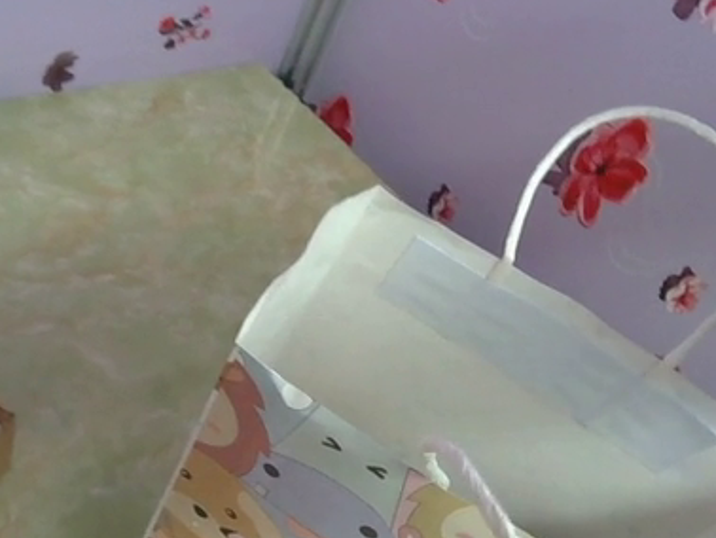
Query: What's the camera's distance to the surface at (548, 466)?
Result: Approximately 0.347m
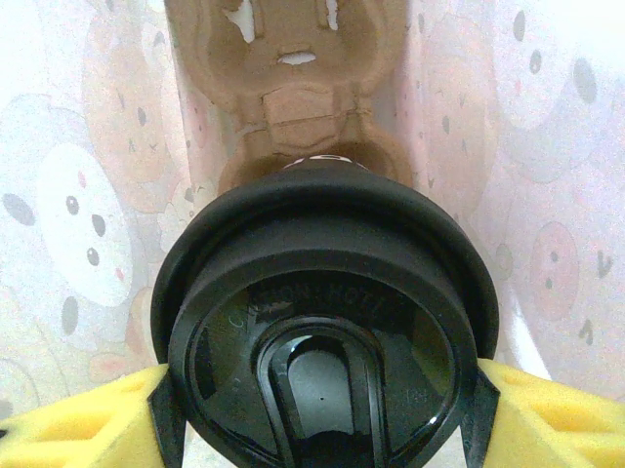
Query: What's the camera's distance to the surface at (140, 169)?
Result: Approximately 0.147m
